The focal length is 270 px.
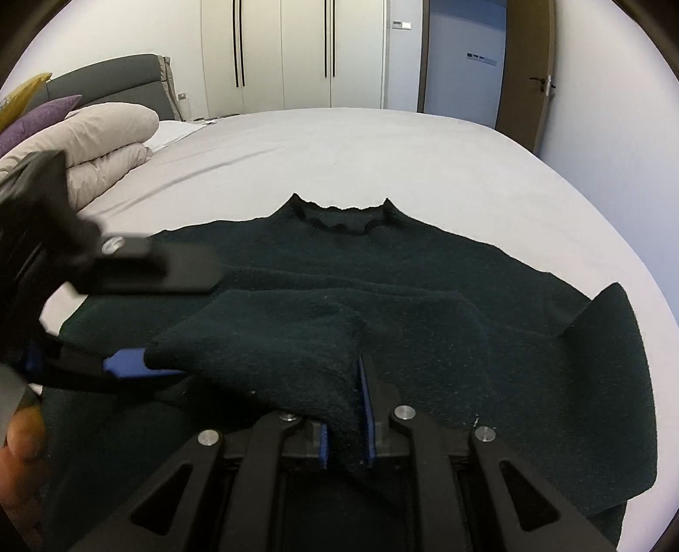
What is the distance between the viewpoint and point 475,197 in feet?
1.058

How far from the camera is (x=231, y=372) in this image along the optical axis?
9.5 cm

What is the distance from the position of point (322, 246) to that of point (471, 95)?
3185 millimetres

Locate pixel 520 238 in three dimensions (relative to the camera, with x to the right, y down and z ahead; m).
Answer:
(0.204, -0.045, 0.249)

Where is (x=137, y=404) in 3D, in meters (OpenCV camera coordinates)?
(-0.126, 0.077, 0.116)

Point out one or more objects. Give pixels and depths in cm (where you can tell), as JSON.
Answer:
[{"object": "dark green knitted sweater", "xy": [428, 270], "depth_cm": 20.2}, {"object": "folded cream quilt", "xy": [103, 140]}, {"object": "grey padded headboard", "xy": [107, 73]}, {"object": "white wardrobe doors", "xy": [293, 49]}, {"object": "brown door", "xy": [527, 71]}, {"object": "white-sheeted bed", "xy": [341, 149], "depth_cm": 49.0}]

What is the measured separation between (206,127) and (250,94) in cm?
123.9

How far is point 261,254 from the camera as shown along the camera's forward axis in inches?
8.46

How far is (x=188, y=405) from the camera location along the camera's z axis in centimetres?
11.6

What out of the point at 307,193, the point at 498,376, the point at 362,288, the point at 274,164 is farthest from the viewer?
the point at 274,164

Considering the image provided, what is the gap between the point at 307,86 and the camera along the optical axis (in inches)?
69.66

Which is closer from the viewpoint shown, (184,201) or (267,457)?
(267,457)

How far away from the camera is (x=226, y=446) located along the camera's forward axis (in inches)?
2.59

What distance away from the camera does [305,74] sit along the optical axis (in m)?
1.685

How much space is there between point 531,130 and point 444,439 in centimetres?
237.9

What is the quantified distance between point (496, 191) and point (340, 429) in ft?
1.319

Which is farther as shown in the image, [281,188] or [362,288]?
[281,188]

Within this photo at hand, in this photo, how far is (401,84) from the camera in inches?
71.72
